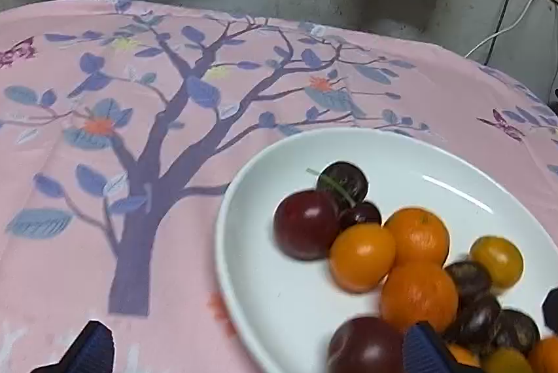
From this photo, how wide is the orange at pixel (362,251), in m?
~0.036 m
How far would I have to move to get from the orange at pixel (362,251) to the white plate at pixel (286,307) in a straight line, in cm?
~5.1 cm
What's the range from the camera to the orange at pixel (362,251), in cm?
~21.3 cm
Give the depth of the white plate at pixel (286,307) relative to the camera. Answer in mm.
~215 mm
